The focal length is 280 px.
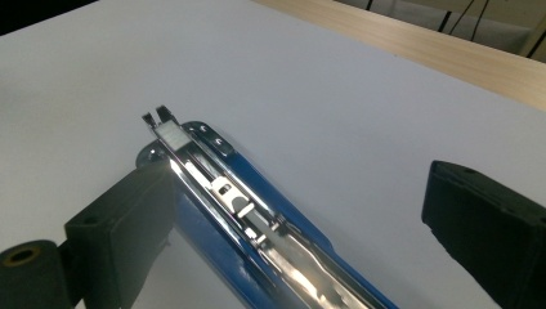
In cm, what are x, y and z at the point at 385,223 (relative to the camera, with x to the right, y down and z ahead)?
(6.2, 3.8, 15.2)

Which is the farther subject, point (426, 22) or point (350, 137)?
point (426, 22)

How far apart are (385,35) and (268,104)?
0.183 m

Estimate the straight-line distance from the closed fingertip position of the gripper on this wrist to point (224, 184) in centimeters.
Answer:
4.4

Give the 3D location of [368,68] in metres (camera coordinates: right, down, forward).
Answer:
(0.083, -0.073, 0.240)

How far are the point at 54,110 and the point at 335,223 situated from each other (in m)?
0.255

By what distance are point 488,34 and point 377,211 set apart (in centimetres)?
146.9

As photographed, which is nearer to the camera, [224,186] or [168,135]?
[224,186]

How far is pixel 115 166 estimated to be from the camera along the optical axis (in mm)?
195

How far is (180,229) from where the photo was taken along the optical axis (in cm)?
15.9

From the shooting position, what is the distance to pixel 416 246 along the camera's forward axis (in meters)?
0.143

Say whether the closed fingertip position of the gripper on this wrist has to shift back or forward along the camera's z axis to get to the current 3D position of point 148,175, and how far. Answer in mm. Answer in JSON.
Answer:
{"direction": "back", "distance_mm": 33}

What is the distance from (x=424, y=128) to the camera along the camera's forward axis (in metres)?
0.192

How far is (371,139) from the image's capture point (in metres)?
0.190

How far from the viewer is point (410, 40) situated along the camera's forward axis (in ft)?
0.988

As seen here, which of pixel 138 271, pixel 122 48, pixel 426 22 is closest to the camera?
pixel 138 271

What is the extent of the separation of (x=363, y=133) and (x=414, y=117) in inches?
1.57

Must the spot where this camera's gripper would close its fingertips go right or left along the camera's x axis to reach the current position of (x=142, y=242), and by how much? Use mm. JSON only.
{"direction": "left", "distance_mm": 41}

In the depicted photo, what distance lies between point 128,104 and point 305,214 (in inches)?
7.07

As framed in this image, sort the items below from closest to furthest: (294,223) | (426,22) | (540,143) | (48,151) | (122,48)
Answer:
1. (294,223)
2. (540,143)
3. (48,151)
4. (122,48)
5. (426,22)

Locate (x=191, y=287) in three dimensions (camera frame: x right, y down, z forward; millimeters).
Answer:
(-41, 67, 140)

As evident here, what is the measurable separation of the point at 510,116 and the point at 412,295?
14.9 cm

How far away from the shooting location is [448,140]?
18.3 cm

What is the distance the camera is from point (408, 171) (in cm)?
17.1

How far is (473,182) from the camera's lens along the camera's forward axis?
0.252ft

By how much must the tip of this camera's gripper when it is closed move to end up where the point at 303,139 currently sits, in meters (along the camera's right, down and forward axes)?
(0.013, -0.017, 0.083)

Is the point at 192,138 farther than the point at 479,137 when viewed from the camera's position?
No
